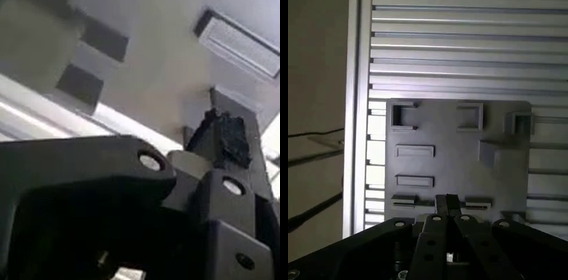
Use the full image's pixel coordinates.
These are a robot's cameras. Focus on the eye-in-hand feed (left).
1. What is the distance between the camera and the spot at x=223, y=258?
It's about 88 millimetres away.
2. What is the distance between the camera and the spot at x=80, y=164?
It's about 99 millimetres away.
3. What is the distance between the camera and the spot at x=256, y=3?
It's about 317 millimetres away.
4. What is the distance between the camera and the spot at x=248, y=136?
It's about 157 millimetres away.
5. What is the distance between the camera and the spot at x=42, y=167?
It's about 94 millimetres away.
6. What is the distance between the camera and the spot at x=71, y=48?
It's about 198 millimetres away.
